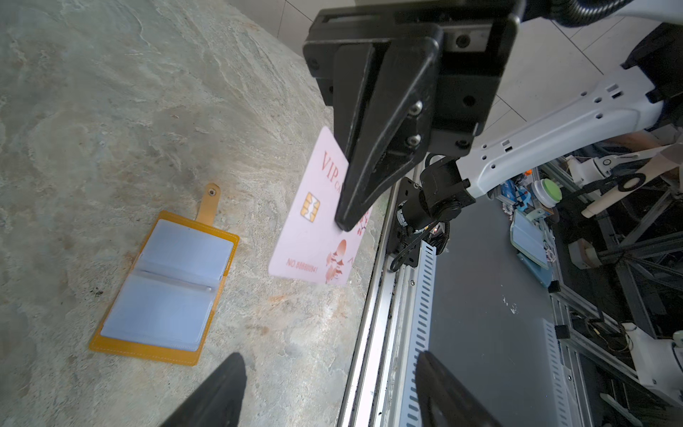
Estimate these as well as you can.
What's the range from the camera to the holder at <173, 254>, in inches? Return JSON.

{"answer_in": 11.9}

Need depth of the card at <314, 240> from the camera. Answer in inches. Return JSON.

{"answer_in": 4.1}

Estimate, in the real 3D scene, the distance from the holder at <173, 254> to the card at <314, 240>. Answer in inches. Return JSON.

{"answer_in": 10.9}

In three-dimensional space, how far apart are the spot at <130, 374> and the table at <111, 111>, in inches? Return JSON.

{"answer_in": 13.2}

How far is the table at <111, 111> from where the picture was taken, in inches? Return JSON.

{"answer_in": 13.6}

